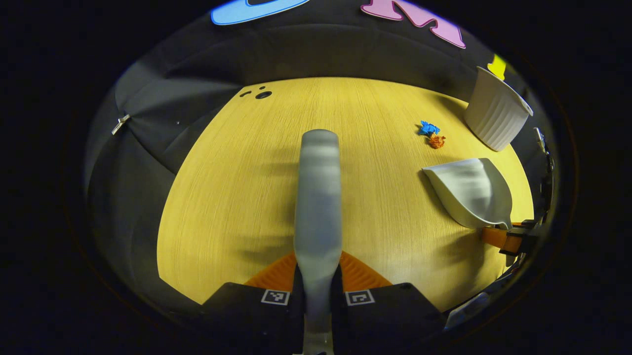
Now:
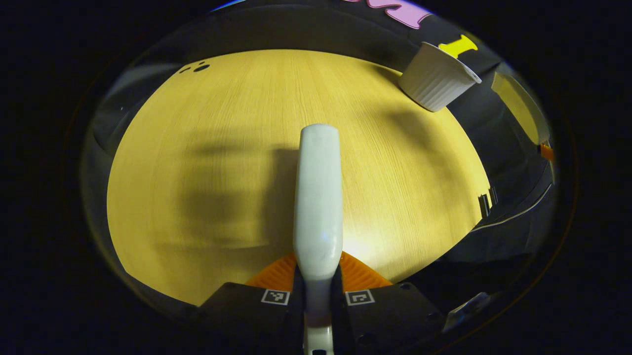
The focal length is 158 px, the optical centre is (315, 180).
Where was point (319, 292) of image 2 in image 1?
on the gripper
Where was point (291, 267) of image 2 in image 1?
on the gripper
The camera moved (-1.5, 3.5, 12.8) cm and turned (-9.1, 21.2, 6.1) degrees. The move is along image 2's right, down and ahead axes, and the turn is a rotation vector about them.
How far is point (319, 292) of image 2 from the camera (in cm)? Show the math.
Same point in image 1: it moves with the camera, so can't triangulate
Depth ≈ 8.9 cm
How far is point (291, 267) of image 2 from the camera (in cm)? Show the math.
Same point in image 1: it moves with the camera, so can't triangulate
Depth ≈ 10.4 cm
